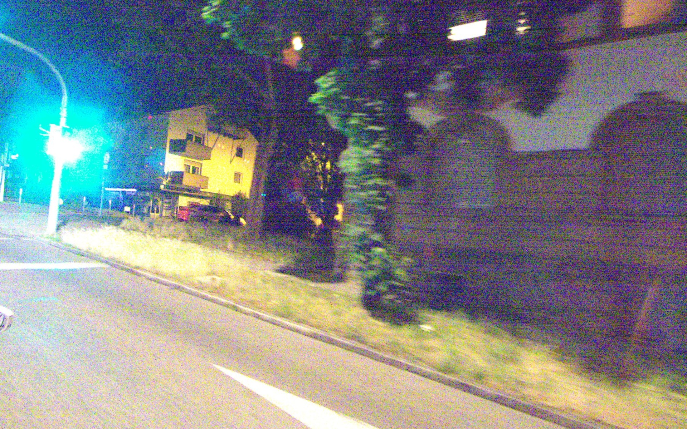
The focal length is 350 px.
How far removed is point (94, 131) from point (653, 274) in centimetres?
4618

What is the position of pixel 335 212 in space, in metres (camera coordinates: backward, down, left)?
(-25.09, -0.76, 0.72)

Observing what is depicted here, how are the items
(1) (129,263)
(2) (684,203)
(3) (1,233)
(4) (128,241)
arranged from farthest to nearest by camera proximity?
(3) (1,233), (4) (128,241), (1) (129,263), (2) (684,203)

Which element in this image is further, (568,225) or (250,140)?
(250,140)

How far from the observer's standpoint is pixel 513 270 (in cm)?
684

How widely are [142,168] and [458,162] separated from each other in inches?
1310

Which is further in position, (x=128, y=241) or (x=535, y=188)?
(x=128, y=241)

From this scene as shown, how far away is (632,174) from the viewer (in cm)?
616

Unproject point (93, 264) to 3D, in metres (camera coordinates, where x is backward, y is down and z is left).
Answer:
(-7.40, 0.81, 5.26)

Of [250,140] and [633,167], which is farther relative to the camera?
[250,140]

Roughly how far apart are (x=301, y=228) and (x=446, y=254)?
16.7 metres

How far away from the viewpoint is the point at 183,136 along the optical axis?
32.0 meters

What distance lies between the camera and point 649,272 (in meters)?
5.81

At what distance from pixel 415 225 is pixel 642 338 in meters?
4.33

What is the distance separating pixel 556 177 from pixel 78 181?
46033 millimetres

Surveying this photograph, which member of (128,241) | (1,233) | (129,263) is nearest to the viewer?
(129,263)

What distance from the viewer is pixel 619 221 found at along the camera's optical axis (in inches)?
238

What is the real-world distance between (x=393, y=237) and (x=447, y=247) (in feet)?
8.01

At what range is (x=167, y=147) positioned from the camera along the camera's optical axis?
30856 mm

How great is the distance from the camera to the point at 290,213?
23.3 meters

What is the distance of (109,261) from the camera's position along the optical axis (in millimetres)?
7475

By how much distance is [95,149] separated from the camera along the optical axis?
37.4 metres

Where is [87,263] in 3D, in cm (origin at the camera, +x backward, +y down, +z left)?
(-733, 79, 534)
